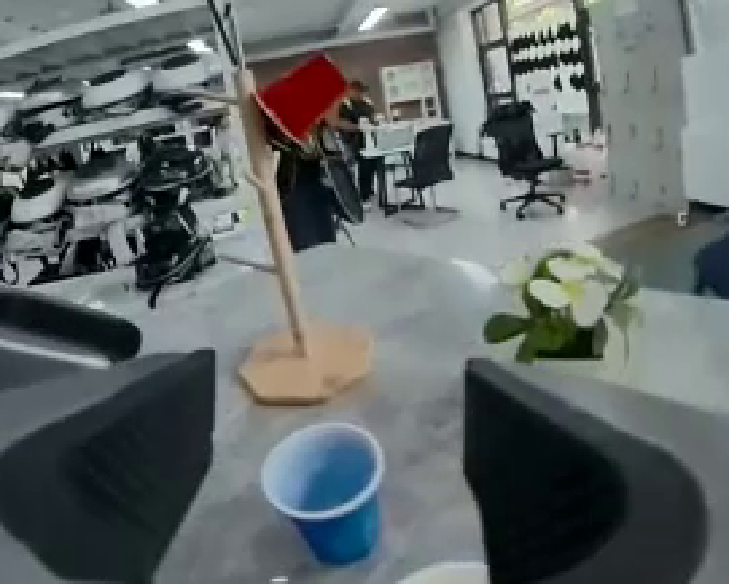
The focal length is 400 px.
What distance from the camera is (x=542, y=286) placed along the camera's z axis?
288 millimetres

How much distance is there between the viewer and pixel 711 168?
2158 mm

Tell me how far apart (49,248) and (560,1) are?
5.160 metres

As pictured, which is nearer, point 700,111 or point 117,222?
point 117,222

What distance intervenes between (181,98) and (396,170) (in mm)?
3505

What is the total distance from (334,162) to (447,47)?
355.1 centimetres

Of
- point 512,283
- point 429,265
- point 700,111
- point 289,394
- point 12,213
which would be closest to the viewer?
point 512,283

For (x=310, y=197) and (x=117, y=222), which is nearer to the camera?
(x=117, y=222)

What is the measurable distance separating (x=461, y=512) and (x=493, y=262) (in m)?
2.765

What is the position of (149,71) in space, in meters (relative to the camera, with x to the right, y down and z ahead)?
(-0.986, -0.938, 1.480)

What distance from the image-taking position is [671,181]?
102.46 inches

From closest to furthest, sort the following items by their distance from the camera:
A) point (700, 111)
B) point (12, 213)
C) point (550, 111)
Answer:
point (12, 213)
point (700, 111)
point (550, 111)

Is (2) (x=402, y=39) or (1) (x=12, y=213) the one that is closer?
(1) (x=12, y=213)

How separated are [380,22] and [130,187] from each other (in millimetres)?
4331

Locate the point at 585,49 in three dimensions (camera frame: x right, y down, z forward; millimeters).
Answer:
(2488, -2462, 3556)

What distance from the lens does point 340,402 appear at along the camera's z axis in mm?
430

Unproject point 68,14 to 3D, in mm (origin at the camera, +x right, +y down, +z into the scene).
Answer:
(-2970, -2502, 2735)

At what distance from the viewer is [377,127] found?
418.8 cm

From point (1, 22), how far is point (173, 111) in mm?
3263

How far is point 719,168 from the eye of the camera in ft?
6.863

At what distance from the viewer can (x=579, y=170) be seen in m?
4.025

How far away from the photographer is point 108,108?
1345 mm

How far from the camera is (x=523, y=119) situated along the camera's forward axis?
3.793 metres
